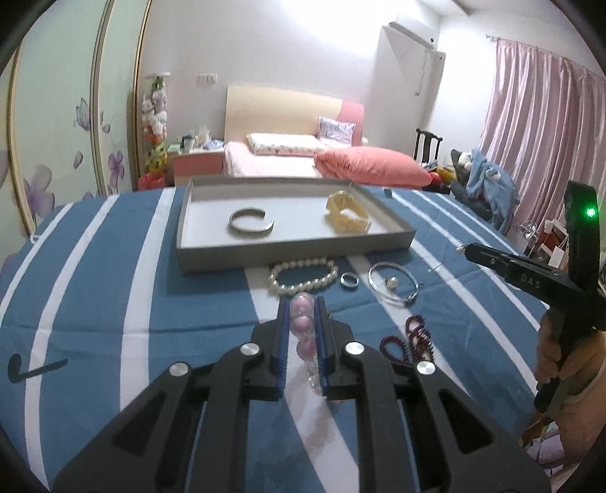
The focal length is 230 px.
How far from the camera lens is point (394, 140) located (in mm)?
2670

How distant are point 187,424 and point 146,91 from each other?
227.7 cm

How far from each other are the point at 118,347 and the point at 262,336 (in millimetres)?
162

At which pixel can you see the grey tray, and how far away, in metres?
(295, 255), 0.268 metres

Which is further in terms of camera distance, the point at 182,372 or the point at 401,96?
the point at 401,96

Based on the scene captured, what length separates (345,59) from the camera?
6.103 feet

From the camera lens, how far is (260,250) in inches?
9.70

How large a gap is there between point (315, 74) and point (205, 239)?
2.38m

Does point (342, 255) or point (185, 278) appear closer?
point (185, 278)

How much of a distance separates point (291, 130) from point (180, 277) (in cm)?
221.6

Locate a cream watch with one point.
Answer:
(347, 214)

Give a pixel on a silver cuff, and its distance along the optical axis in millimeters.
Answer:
(249, 222), 335 millimeters

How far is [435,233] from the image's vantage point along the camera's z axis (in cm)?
41.8

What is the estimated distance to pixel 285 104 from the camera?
1.94m

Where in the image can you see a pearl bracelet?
(303,276)

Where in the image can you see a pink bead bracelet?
(303, 322)

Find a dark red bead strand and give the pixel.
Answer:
[412,341]

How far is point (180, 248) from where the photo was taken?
0.21 metres

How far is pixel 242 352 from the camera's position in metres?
0.07

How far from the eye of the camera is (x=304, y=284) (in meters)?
0.24

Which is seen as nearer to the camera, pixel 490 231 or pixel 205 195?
pixel 205 195

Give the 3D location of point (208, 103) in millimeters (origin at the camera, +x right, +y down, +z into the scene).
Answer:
(-869, -1329, 1730)

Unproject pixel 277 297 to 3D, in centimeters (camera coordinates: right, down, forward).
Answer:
(-2.5, 5.0, 23.0)
